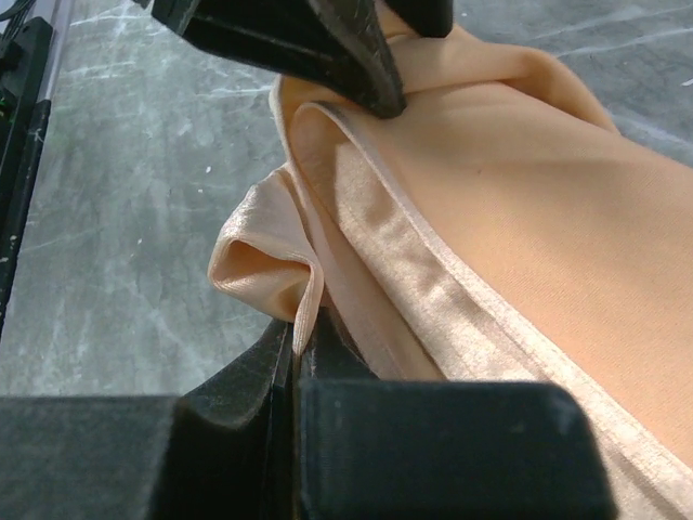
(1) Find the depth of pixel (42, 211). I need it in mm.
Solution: 244 mm
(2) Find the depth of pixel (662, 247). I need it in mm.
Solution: 126 mm
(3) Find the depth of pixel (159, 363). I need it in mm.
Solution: 176 mm
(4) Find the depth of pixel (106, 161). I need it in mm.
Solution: 241 mm
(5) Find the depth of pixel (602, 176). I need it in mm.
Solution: 134 mm
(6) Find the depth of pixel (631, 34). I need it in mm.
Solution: 163 mm
